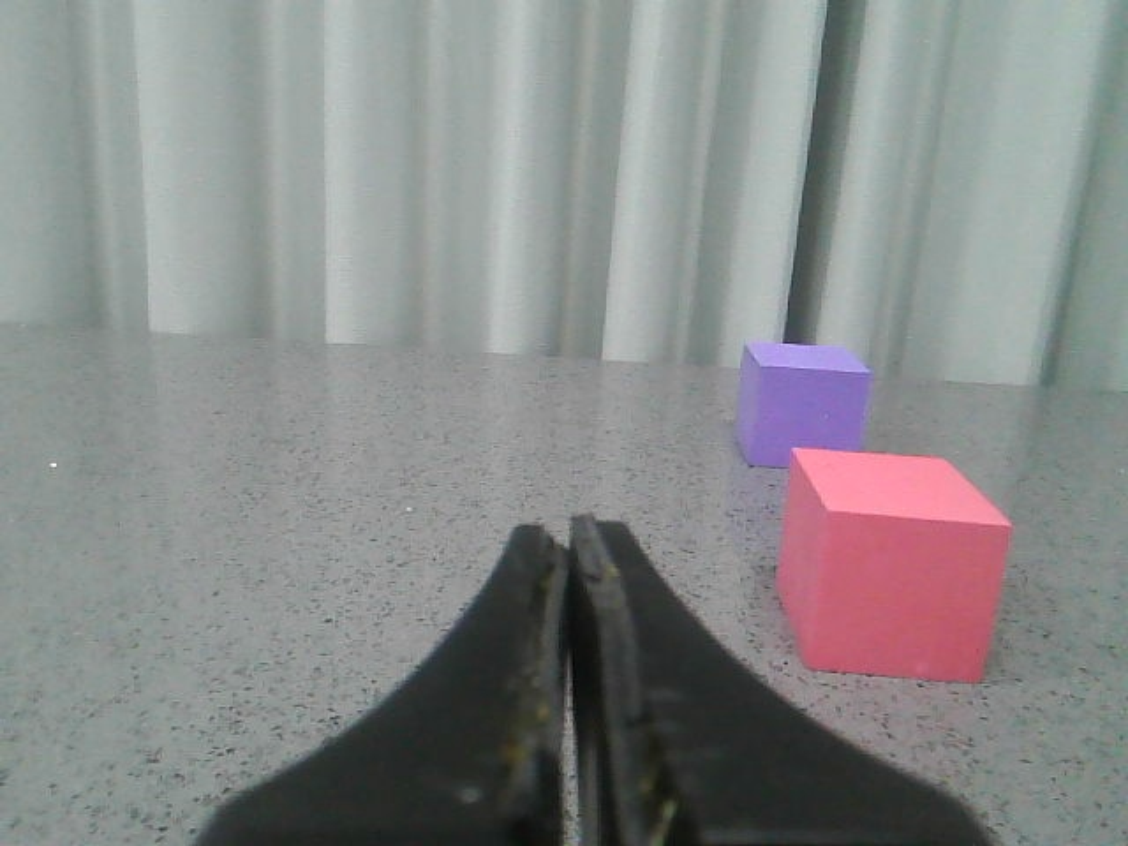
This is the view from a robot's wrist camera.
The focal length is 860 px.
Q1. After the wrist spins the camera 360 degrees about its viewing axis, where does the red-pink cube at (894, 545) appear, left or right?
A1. right

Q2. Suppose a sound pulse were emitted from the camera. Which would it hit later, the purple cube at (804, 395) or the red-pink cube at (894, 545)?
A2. the purple cube

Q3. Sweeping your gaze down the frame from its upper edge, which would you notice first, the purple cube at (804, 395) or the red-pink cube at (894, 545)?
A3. the purple cube

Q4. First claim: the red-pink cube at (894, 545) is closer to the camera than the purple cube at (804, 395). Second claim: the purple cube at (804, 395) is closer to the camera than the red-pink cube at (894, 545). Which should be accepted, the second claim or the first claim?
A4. the first claim

